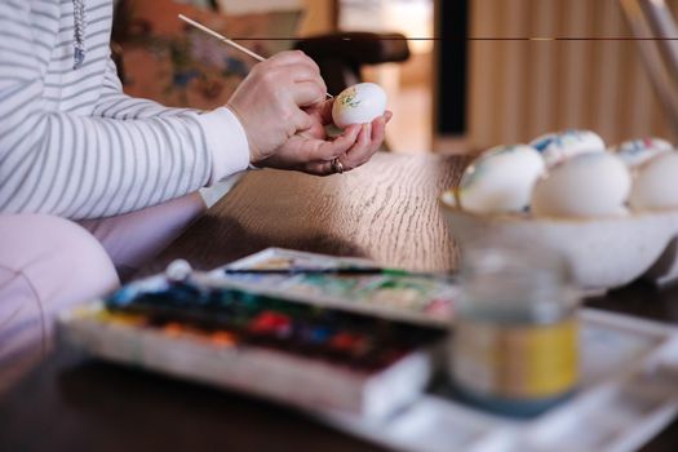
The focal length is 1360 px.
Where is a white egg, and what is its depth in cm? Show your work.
Pixel: (584, 187)
Edge pixels: (532, 200), (630, 177)
Apparent span = sqrt((630 - 532)^2 + (200 - 177)^2) = 101 px
True span ≈ 6.4 cm
Distance = focal length * true span / apparent span = 1360 * 6.4 / 101 = 86.2 cm
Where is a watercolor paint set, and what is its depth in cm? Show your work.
Pixel: (258, 346)
Edge pixels: (65, 315), (433, 369)
Apparent span = sqrt((433 - 65)^2 + (369 - 315)^2) = 372 px
True span ≈ 20.6 cm
Distance = focal length * true span / apparent span = 1360 * 20.6 / 372 = 75.3 cm
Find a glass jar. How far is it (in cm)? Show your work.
Pixel: (515, 331)
Edge pixels: (514, 415), (515, 248)
Apparent span = sqrt((515 - 514)^2 + (415 - 248)^2) = 167 px
True span ≈ 8.8 cm
Distance = focal length * true span / apparent span = 1360 * 8.8 / 167 = 71.7 cm
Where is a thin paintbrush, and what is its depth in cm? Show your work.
Pixel: (226, 40)
Edge pixels: (178, 16), (333, 96)
Apparent span = sqrt((333 - 178)^2 + (96 - 16)^2) = 174 px
True span ≈ 15.2 cm
Distance = focal length * true span / apparent span = 1360 * 15.2 / 174 = 118.8 cm
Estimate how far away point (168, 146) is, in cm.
108.3
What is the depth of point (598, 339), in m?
0.795
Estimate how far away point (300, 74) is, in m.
1.141
